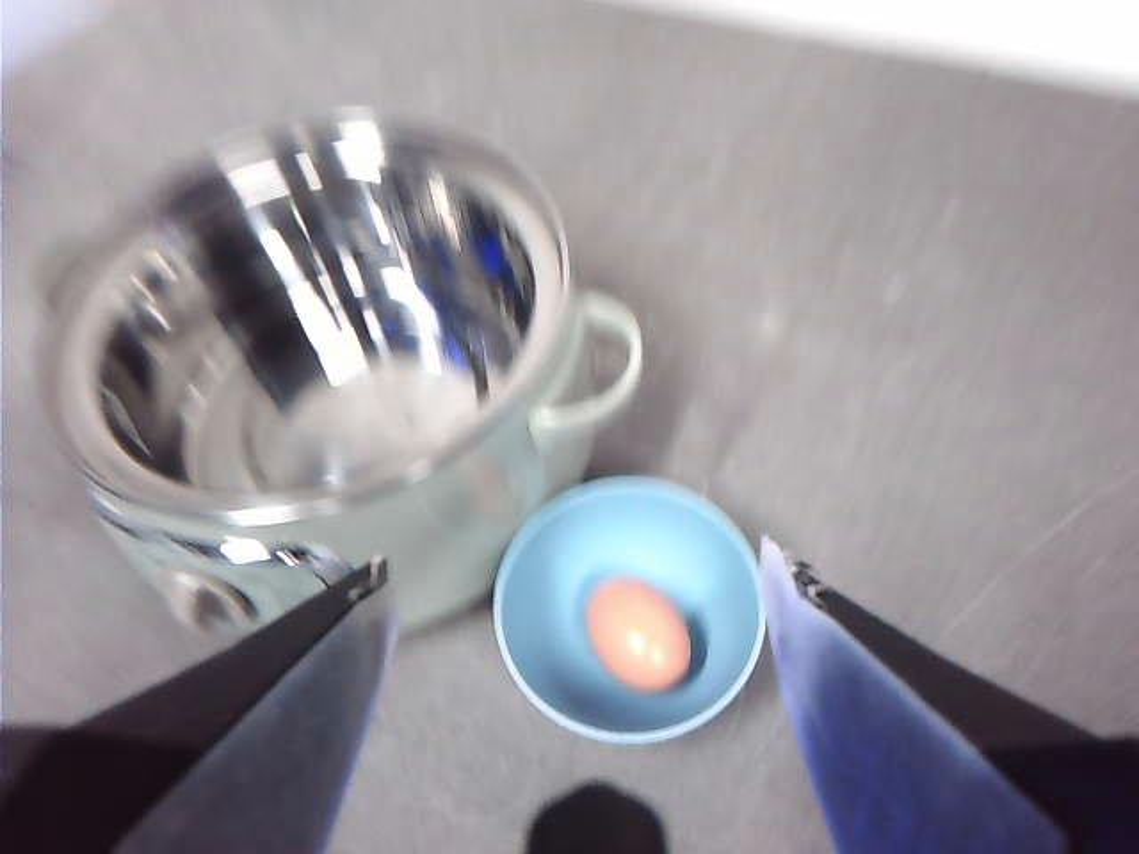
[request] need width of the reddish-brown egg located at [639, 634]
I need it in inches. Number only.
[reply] 2.2
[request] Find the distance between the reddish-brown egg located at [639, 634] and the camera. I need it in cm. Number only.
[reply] 36.3
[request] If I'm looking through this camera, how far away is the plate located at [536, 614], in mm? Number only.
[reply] 379
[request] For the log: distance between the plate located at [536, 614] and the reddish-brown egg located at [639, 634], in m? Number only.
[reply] 0.051
